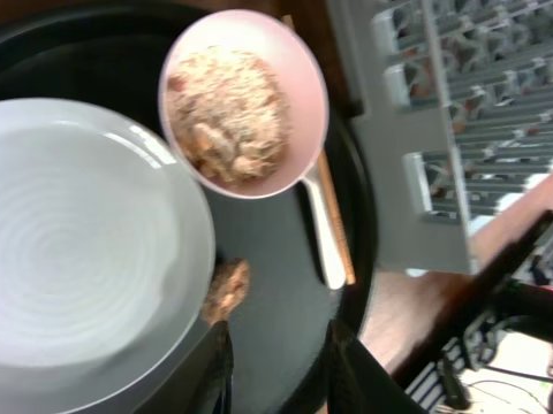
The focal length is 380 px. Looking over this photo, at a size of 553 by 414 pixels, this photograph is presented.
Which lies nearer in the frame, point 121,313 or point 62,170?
point 62,170

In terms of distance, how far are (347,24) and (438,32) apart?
0.152m

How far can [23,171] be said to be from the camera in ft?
0.725

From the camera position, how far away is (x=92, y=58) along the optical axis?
0.239 metres

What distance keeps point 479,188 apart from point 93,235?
1.191 feet

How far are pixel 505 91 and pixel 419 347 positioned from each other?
1.077ft

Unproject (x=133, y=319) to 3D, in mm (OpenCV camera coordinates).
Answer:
(-100, 78, 262)

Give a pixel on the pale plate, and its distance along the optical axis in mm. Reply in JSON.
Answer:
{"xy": [40, 243], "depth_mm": 229}

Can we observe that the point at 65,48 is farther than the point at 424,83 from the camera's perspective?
No

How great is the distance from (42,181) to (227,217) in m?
0.126

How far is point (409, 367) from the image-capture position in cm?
43.2

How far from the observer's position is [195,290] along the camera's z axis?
269mm

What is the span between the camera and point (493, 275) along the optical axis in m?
0.509

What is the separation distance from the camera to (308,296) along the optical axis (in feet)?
1.117

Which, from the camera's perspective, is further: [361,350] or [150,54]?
[150,54]

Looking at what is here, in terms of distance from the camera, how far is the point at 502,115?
441 mm

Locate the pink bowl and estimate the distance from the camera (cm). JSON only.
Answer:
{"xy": [244, 105], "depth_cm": 26.5}

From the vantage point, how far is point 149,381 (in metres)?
0.272

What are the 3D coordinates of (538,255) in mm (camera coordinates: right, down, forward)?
(366, 68, 512)
